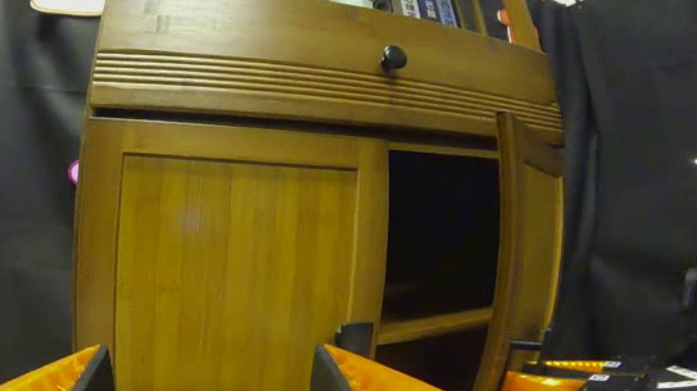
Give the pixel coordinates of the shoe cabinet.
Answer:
[293,262]

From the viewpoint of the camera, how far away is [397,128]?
0.39 m

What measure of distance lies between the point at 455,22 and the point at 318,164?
1.654 ft

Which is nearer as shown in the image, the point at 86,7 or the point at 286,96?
the point at 286,96

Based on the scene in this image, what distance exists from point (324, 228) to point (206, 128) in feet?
0.45

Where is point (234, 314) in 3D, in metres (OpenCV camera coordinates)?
(-0.087, 0.112, 0.313)

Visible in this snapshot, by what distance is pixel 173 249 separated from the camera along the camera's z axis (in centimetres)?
29.4

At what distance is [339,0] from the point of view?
20.64 inches

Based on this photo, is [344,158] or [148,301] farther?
[344,158]

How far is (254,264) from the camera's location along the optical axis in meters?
0.32

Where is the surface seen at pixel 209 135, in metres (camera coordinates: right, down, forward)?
(-0.110, -0.055, 0.310)

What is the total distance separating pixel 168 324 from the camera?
0.29 metres

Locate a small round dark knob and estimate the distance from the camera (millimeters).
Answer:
[392, 59], 364 millimeters

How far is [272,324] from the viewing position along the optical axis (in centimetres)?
32.6

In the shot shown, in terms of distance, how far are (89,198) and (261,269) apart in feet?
0.50

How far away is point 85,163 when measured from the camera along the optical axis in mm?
263

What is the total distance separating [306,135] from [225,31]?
12.9 centimetres

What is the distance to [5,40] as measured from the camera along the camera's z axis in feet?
1.70

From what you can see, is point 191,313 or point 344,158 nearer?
point 191,313
